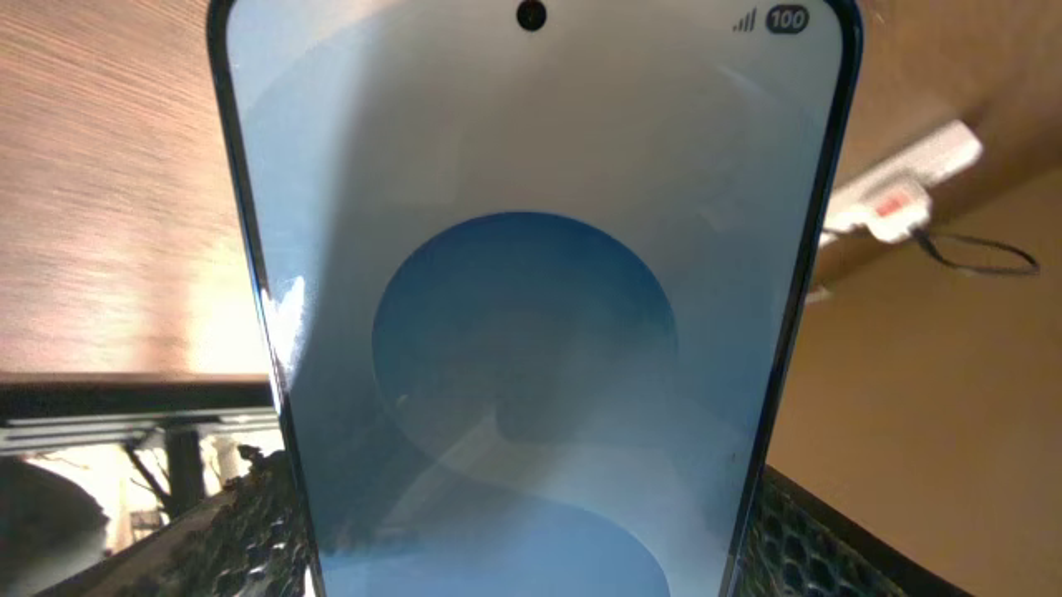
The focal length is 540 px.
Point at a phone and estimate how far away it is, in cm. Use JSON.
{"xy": [533, 168], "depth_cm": 6.6}
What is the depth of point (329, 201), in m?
0.068
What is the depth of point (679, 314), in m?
0.073
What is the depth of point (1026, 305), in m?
0.726
